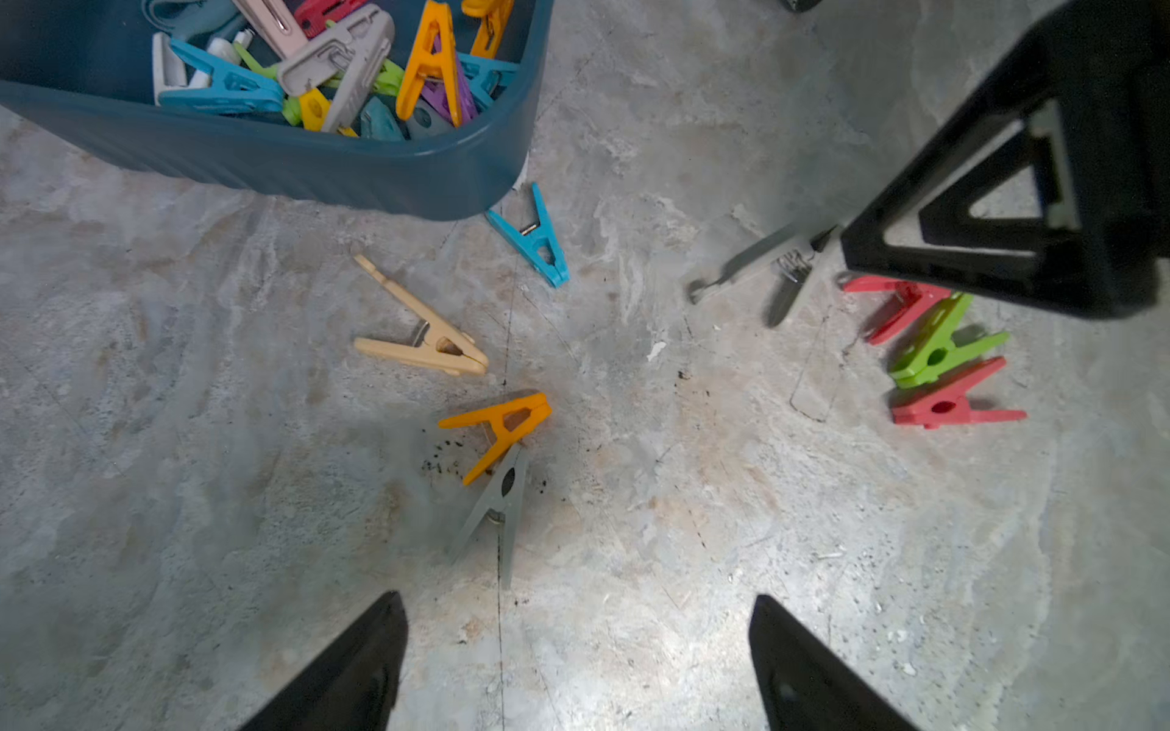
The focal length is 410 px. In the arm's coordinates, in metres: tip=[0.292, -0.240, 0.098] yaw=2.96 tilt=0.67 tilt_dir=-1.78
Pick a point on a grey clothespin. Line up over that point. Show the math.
Grey clothespin: pixel (501, 498)
Where the gripper would land: (573, 535)
Error right in the picture ≈ -0.031 m
Error up in the picture ≈ 0.017 m
Picture right, in the arm's axes = (cos(yaw), sin(yaw)) = (cos(2.96), sin(2.96)) = (-0.984, 0.181)
Picture up, in the arm's axes = (-sin(yaw), cos(yaw)) = (-0.181, -0.984)
Move = error right · picture right + error up · picture up = -0.031 · (-0.984, 0.181) + 0.017 · (-0.181, -0.984) = (0.027, -0.022) m
Target = tip + move = (0.292, -0.240) + (0.027, -0.022) = (0.319, -0.262) m
Distance to move = √(0.027² + (-0.022)²) = 0.035 m
Lined up already (within 0.02 m)? 0.035 ≥ 0.02, so no
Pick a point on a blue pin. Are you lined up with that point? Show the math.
Blue pin: pixel (538, 237)
Where the gripper would land: (573, 535)
Error right in the picture ≈ -0.017 m
Error up in the picture ≈ 0.128 m
Picture right, in the arm's axes = (cos(yaw), sin(yaw)) = (cos(2.96), sin(2.96)) = (-0.984, 0.181)
Picture up, in the arm's axes = (-sin(yaw), cos(yaw)) = (-0.181, -0.984)
Move = error right · picture right + error up · picture up = -0.017 · (-0.984, 0.181) + 0.128 · (-0.181, -0.984) = (-0.006, -0.129) m
Target = tip + move = (0.292, -0.240) + (-0.006, -0.129) = (0.286, -0.369) m
Distance to move = √((-0.006)² + (-0.129)²) = 0.129 m
Lined up (within 0.02 m)? 0.129 ≥ 0.02, so no
